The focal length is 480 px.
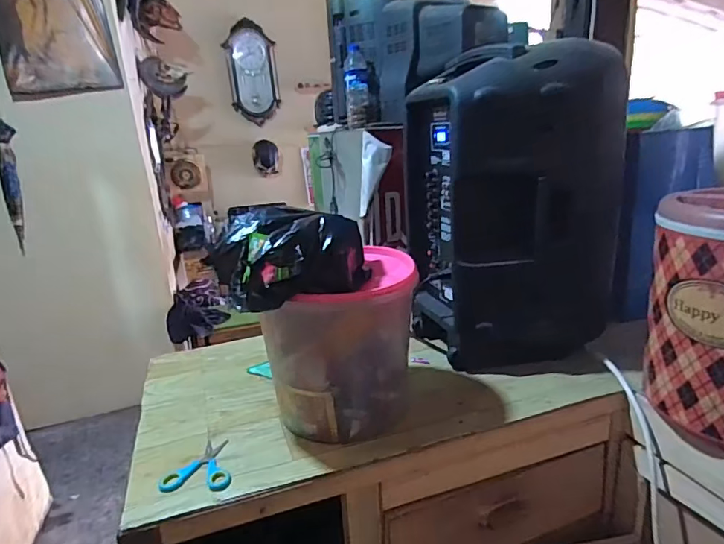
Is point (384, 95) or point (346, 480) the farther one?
point (384, 95)

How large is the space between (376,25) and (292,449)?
1.25 meters

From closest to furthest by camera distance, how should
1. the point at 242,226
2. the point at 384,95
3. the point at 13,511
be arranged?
the point at 242,226
the point at 384,95
the point at 13,511

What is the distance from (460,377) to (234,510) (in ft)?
1.51

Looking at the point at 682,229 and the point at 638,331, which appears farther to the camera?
the point at 638,331

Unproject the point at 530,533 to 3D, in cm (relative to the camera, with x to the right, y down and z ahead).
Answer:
(27.7, 43.0, 79.8)

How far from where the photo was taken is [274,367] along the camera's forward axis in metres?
0.74

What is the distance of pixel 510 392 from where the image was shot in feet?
2.74

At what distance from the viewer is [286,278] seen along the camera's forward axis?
0.65 meters

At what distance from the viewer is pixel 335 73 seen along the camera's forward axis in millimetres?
1543

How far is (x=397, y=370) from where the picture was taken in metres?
0.74

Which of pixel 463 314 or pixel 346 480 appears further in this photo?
pixel 463 314

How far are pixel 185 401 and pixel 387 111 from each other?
101.9cm

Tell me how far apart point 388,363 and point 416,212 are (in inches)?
15.90

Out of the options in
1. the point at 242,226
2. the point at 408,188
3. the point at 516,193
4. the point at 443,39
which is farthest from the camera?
the point at 443,39

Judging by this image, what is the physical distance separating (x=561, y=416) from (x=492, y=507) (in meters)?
0.18

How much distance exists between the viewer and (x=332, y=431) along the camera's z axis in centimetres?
71.1

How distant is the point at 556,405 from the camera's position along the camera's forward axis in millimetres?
788

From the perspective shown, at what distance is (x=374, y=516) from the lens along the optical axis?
708 mm

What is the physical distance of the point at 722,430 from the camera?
2.137 feet

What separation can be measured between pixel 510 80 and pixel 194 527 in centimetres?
78.3

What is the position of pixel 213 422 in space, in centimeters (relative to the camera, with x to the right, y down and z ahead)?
(-24.6, 24.8, 80.1)

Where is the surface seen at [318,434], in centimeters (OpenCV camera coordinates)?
(-6.6, 24.3, 72.2)
